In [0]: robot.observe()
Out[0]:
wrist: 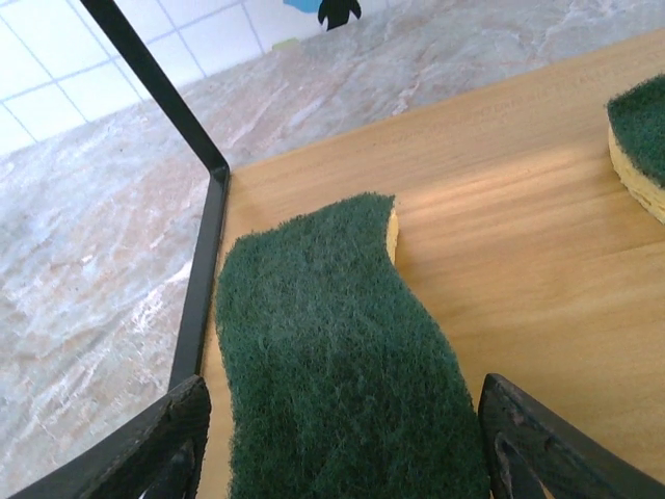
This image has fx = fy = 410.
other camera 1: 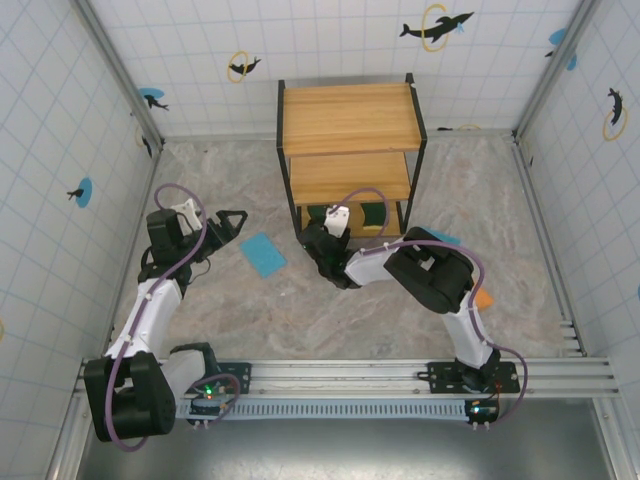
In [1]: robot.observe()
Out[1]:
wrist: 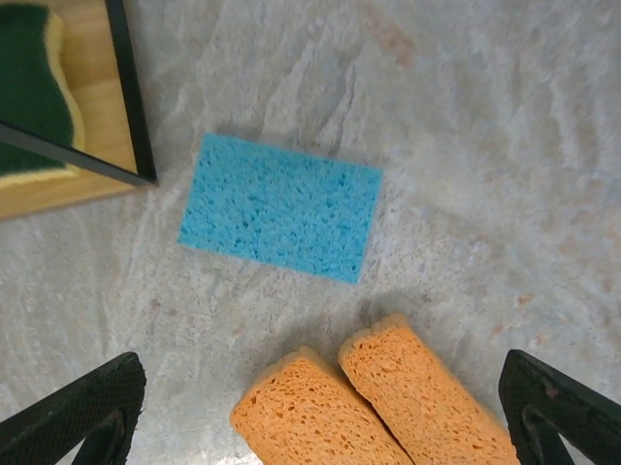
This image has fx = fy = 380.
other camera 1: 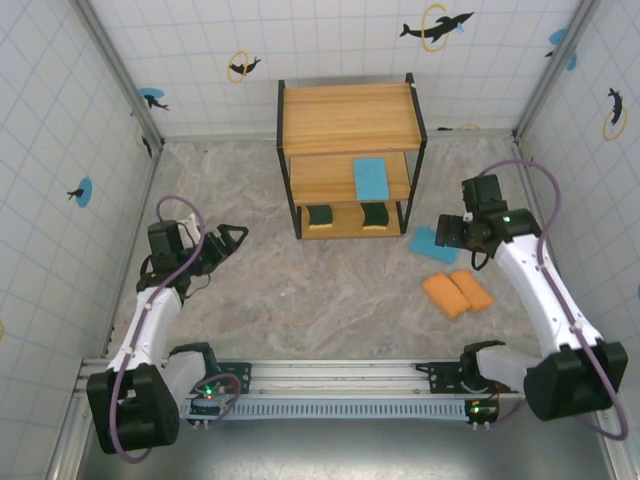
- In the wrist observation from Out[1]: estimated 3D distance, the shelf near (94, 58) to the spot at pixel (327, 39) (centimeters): 16.1
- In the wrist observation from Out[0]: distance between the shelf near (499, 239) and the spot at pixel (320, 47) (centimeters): 26.3
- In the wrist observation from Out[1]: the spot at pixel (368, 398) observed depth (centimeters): 22.1
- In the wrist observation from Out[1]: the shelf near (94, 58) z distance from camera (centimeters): 25.8
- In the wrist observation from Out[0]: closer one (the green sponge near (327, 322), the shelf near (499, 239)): green sponge
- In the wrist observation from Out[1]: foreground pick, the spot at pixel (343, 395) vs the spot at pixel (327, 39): spot at pixel (343, 395)
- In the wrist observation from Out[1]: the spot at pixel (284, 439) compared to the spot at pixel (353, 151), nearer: spot at pixel (284, 439)
